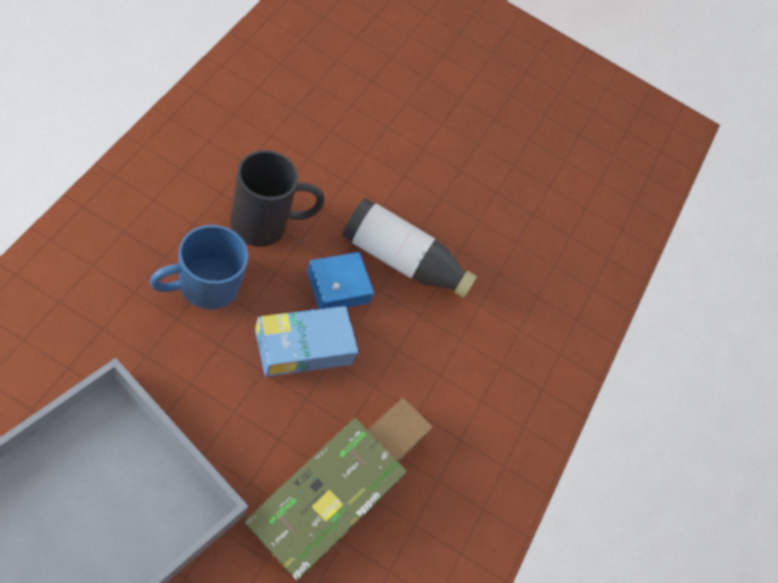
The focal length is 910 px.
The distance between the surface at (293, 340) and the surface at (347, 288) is 9.8 cm.
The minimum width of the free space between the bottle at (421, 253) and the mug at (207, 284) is 12.9 cm.
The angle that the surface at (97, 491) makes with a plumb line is 90°.
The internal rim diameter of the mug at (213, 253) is 6.8 cm.
